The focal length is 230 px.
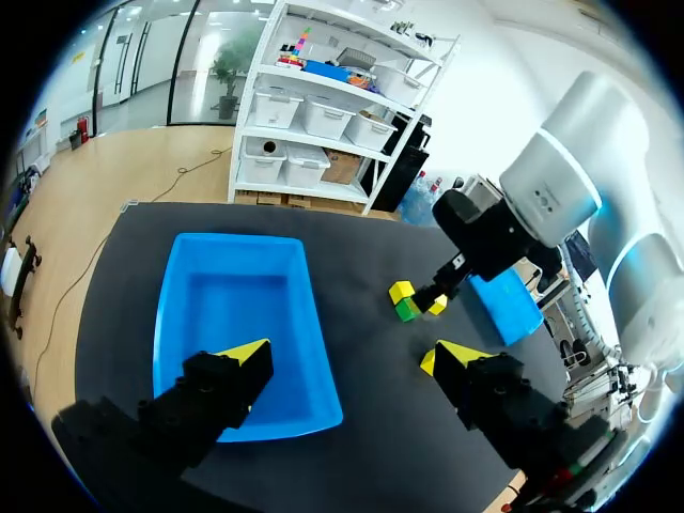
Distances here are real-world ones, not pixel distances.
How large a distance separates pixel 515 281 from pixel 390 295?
442 mm

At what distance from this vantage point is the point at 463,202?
24.6 centimetres

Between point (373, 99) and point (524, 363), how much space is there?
1.50m

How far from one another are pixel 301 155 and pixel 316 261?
1.25 metres

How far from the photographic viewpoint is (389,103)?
1.17 meters

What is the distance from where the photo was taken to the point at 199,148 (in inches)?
64.05

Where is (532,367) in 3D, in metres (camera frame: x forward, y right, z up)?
(0.414, 0.491, -0.288)

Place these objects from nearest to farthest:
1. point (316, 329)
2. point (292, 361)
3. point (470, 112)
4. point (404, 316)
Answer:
point (316, 329)
point (292, 361)
point (404, 316)
point (470, 112)

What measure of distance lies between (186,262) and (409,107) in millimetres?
1590

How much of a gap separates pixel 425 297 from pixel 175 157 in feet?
7.51

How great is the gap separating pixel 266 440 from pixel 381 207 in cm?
201.9

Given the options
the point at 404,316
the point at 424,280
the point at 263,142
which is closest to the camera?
the point at 404,316

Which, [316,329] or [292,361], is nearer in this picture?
[316,329]

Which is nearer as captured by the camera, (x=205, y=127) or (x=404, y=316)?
(x=404, y=316)

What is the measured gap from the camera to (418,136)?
1.57m

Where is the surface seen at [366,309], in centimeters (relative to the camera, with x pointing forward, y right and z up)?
(35.2, 2.2, -7.6)

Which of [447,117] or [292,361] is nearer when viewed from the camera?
[292,361]

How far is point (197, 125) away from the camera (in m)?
1.91

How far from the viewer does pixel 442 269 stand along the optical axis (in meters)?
0.24

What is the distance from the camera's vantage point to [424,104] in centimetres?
120.8

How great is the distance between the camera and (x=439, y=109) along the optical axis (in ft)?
5.54

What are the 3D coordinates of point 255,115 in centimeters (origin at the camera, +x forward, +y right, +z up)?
(104.1, -57.2, 86.2)

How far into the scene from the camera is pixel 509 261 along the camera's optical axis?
0.647 feet
